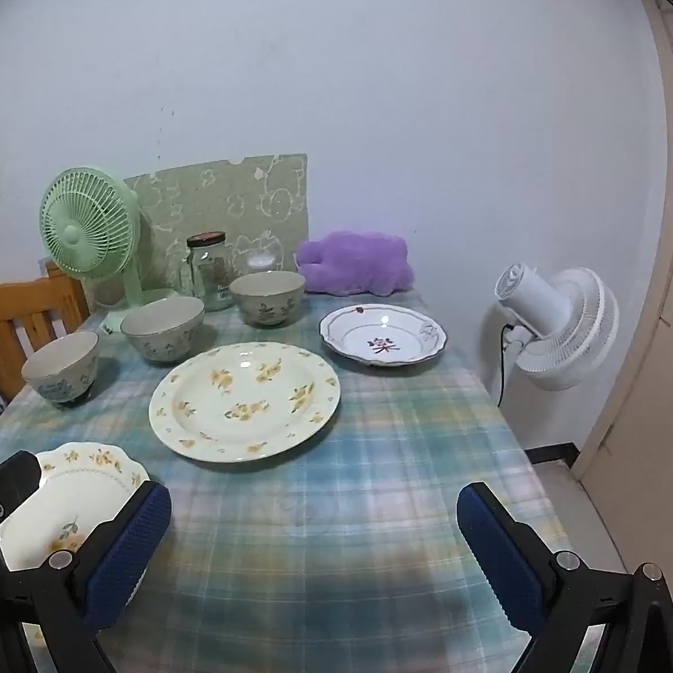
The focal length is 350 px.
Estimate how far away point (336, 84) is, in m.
0.497
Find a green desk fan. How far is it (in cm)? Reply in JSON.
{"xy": [90, 213], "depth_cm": 42.1}
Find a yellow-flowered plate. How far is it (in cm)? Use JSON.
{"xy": [238, 402], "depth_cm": 39.8}
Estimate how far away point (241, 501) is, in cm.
29.5
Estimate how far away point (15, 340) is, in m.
0.752
